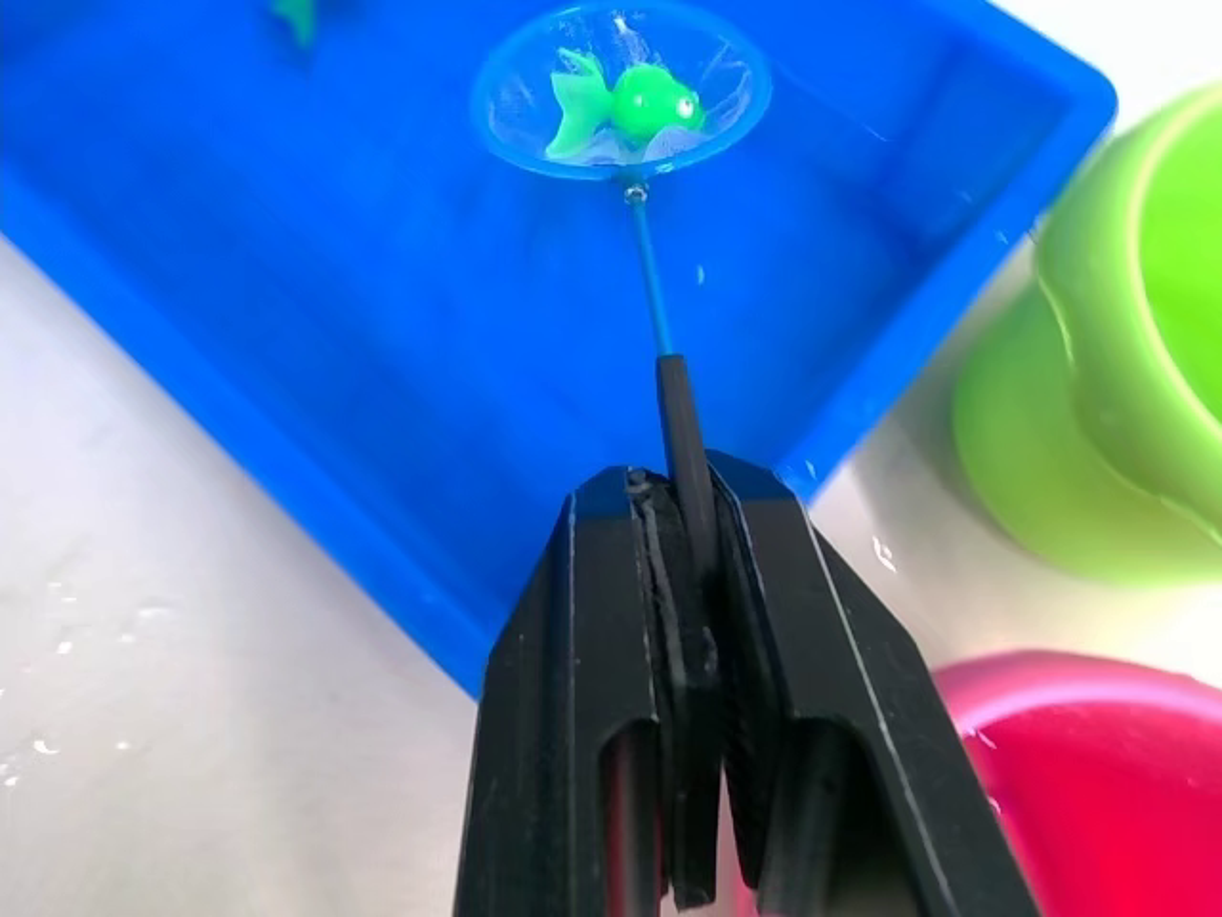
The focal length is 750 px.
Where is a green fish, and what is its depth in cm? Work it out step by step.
Position in the image: (646, 104)
Endpoints: (558, 104), (704, 115)
Size in pixels = sqrt((704 - 558)^2 + (115 - 104)^2) = 146 px
Real size ≈ 3.4 cm
Depth = focal length * real size / size in pixels = 750 * 3.4 / 146 = 17.5 cm
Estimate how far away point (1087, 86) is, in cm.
17.1
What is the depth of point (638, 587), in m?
0.064
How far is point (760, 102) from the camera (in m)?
0.184
